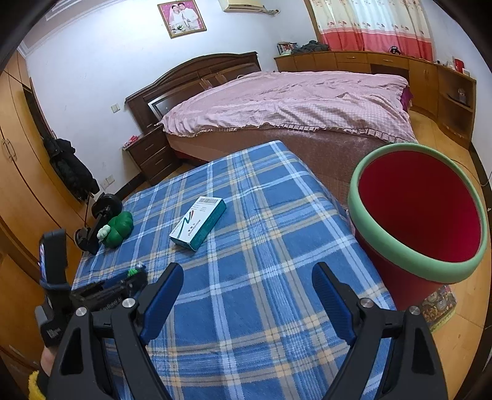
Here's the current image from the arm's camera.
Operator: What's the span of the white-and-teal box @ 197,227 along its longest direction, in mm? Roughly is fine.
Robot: 92 millimetres.
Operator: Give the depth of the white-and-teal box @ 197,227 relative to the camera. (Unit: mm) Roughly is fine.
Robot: 258 millimetres or so.
